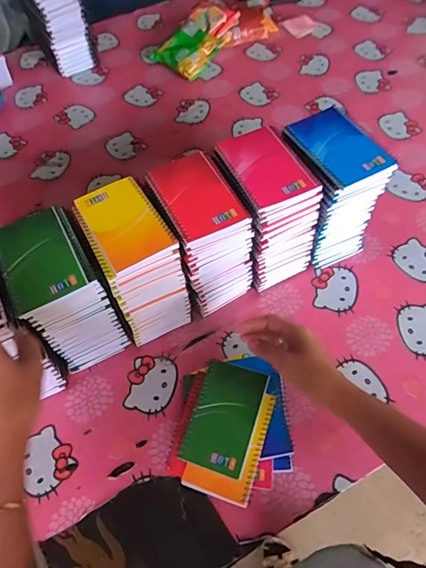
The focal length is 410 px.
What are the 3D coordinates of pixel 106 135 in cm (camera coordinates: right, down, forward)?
(-22.9, -31.9, 88.7)

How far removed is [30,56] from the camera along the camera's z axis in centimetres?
106.7

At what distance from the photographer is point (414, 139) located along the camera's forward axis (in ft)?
2.73

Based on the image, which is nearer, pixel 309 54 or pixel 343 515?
pixel 309 54

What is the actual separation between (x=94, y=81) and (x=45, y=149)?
0.26 m

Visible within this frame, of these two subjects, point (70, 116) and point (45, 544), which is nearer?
point (45, 544)

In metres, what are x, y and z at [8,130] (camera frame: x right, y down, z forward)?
(-0.448, -0.336, 0.903)

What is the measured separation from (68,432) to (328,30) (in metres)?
1.08

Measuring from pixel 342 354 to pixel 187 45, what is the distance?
775mm

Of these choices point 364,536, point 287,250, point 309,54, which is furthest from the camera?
point 364,536

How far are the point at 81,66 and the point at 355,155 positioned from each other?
2.563 ft

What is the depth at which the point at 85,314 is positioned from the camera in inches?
19.99

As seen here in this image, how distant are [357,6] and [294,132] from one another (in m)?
0.82

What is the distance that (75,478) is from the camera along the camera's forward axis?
1.745ft

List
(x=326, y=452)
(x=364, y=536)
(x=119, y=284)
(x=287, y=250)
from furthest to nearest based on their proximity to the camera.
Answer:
(x=364, y=536), (x=287, y=250), (x=326, y=452), (x=119, y=284)

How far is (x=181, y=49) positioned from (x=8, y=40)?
1682 mm

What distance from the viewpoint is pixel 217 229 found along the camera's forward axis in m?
0.49

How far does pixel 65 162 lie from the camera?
845 mm

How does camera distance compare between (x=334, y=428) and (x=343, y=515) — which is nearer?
(x=334, y=428)

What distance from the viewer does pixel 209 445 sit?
1.945ft

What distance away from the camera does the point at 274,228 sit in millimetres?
534

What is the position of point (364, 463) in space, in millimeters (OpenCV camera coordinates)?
(191, 226, 519)

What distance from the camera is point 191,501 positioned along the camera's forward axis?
51.1cm
